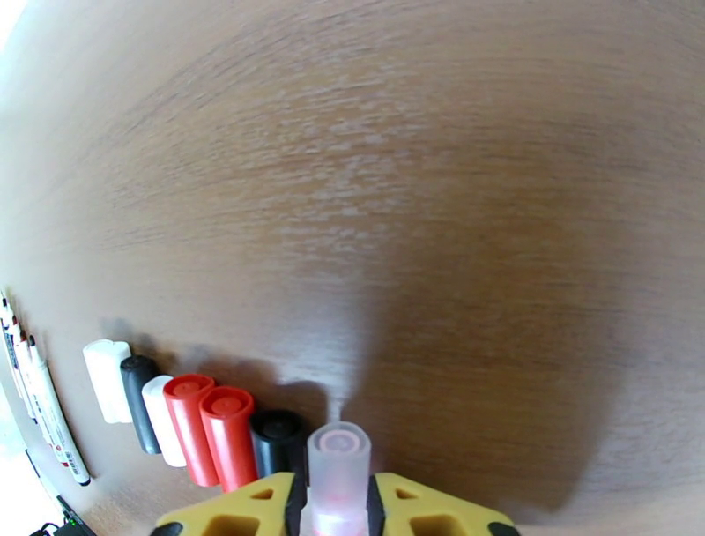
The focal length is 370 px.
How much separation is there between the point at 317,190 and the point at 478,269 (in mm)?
39

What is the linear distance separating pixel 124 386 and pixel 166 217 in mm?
67

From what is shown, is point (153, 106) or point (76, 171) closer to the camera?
point (153, 106)

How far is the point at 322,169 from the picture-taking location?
0.264 ft

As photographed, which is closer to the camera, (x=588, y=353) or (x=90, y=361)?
(x=588, y=353)

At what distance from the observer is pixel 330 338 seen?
3.60 inches

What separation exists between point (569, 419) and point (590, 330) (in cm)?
2.2

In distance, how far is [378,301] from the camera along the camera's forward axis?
8.3 centimetres

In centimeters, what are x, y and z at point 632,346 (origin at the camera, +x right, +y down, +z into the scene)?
(6.3, 1.1, 6.1)

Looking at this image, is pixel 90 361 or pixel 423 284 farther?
pixel 90 361

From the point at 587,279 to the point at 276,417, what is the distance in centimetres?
8.5

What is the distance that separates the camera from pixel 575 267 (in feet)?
0.208

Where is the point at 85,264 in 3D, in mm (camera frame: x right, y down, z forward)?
(-118, -13, 138)

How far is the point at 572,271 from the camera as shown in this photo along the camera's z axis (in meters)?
0.064

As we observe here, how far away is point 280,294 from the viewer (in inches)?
3.70

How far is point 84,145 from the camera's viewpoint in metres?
0.121

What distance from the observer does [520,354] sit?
0.073 m
